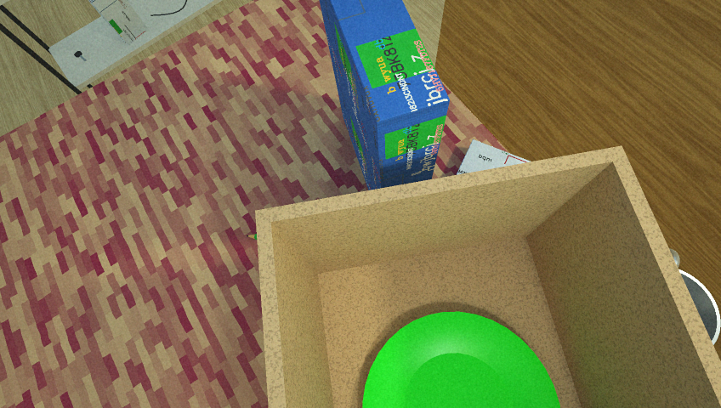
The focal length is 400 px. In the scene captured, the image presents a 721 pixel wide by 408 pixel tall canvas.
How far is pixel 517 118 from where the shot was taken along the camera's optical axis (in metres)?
1.06

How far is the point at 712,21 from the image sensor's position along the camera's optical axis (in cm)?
55.0

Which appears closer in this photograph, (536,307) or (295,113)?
(536,307)

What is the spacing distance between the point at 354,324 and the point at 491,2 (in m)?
0.79

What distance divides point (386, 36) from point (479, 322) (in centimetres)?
33.9

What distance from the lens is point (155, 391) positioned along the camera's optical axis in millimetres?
485

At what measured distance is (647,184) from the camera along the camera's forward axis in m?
0.81

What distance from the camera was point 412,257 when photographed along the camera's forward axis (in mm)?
518

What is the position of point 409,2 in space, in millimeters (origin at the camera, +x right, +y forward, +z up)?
(209, 1694, 863)

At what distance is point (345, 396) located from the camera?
0.47 metres

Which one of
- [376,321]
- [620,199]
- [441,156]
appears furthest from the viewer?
[441,156]

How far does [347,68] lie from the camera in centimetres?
35.2

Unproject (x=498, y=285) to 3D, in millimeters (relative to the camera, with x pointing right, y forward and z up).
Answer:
(173, 498, -102)

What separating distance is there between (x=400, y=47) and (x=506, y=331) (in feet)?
1.13

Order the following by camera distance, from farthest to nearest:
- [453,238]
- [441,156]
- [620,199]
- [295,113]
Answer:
1. [295,113]
2. [441,156]
3. [453,238]
4. [620,199]

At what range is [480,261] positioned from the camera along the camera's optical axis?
20.07 inches

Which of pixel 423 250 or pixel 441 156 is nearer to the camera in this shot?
pixel 423 250

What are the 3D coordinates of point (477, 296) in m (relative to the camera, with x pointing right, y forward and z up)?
(0.146, 0.495, -0.115)

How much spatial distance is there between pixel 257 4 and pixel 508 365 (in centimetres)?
68.8

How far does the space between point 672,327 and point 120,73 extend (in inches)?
31.36

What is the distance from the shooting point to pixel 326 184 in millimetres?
567

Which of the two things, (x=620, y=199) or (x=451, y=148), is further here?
(x=451, y=148)

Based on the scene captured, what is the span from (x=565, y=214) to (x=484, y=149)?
6.55 inches
